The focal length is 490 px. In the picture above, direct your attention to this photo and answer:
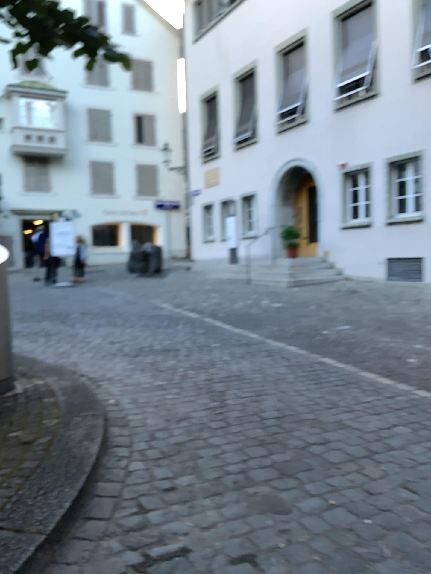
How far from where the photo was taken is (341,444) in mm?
3146

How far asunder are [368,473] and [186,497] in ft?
3.48

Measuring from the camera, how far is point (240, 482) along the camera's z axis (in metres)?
2.59

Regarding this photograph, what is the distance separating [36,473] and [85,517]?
0.39 m

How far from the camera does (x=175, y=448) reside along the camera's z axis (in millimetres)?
2963

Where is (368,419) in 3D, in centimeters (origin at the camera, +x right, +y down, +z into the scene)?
(114, 103, 364)

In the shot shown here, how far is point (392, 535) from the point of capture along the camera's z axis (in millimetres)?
2160

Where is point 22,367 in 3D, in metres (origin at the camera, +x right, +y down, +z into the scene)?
(-1.67, 0.76, 4.25)

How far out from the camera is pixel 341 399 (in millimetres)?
4094

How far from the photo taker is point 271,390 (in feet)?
14.0

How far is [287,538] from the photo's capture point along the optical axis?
2.10 metres

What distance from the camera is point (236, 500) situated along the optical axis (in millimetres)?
2402

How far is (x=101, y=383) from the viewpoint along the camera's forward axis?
13.5ft

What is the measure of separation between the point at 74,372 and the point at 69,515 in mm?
2241

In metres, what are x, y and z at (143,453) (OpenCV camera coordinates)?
(-0.42, 1.01, 2.86)
